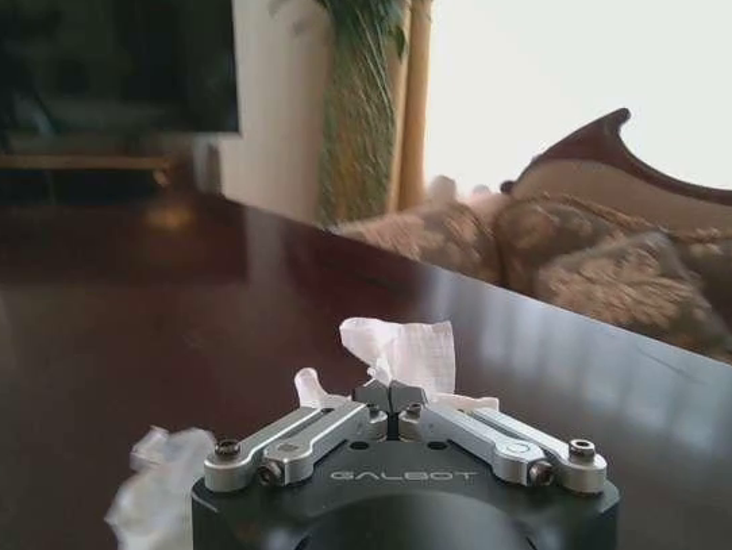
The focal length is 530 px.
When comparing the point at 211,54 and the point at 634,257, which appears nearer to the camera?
the point at 634,257

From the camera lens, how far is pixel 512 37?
2205 mm

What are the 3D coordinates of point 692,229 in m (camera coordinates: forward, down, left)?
(1.293, -0.112, -0.799)

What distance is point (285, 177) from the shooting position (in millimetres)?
2784

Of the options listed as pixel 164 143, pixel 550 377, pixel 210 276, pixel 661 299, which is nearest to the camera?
pixel 550 377

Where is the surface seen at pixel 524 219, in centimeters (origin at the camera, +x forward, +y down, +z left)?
(144.0, -15.0, -43.1)

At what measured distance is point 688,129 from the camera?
183.4cm

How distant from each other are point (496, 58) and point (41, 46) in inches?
72.84

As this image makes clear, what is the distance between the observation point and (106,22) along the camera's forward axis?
2.038 metres

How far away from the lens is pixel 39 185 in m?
2.145

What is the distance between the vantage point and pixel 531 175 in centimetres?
164.2

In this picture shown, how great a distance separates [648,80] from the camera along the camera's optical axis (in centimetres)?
188.1

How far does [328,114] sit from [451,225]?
0.850 metres

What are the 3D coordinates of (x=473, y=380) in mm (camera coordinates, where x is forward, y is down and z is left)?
(316, 63, -64)

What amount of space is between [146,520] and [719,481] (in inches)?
9.68

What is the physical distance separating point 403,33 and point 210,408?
1.960 metres

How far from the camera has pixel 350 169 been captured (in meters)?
2.085

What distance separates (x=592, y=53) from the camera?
1.991 metres

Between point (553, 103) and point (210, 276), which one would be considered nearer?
point (210, 276)

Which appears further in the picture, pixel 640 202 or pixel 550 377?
pixel 640 202

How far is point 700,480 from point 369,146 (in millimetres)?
1896

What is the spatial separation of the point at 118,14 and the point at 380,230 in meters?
1.501

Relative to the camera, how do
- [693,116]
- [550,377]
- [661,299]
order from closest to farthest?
[550,377] < [661,299] < [693,116]
